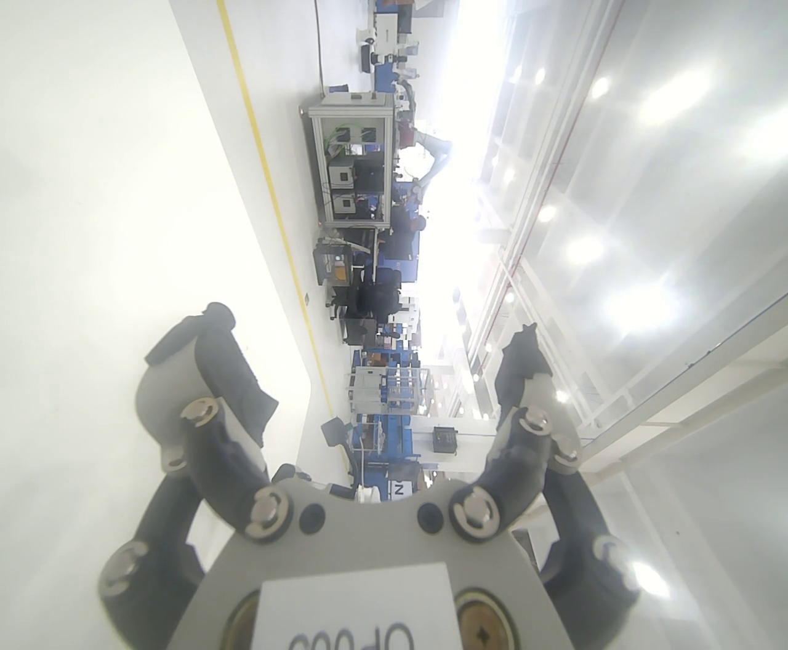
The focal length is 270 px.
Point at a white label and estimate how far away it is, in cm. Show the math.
Location: (353, 605)
Opposite edges: (257, 606), (454, 606)
Apparent size = 454 - 257 = 197 px
Real size ~ 4.0 cm
Distance from the camera = focal length * real size / apparent size = 270 * 4.0 / 197 = 5.5 cm
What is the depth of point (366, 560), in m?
0.062
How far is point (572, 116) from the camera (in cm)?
455.9
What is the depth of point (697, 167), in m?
2.819
